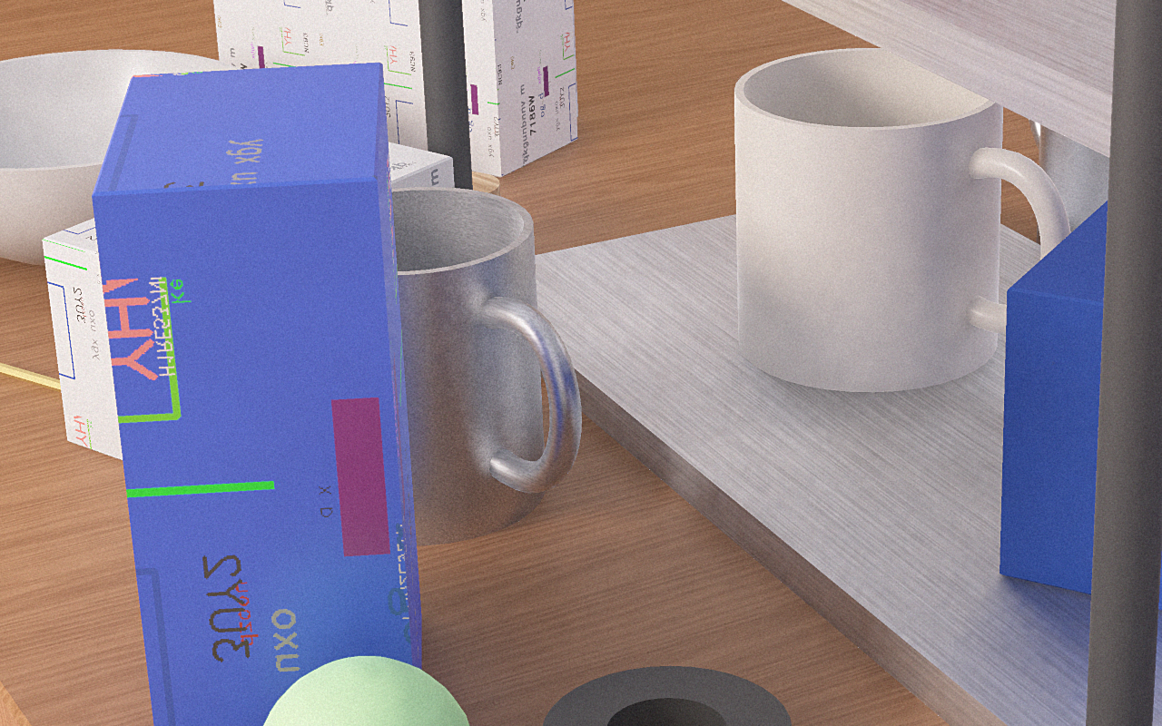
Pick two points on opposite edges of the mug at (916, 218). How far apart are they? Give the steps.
True size ≈ 11.5 cm
Endpoints: (736, 222), (1066, 216)
Size in the image = √((1066 - 736)² + (222 - 216)²) = 330 px
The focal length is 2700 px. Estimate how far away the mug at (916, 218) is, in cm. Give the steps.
Depth = focal length · true size / size in the image = 2700 · 11.5 / 330 = 94.1 cm
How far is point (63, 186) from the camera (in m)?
1.043
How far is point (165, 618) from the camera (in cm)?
70.2
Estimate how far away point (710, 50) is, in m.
1.341
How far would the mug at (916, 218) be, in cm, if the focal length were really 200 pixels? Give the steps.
Depth = focal length · true size / size in the image = 200 · 11.5 / 330 = 7.0 cm
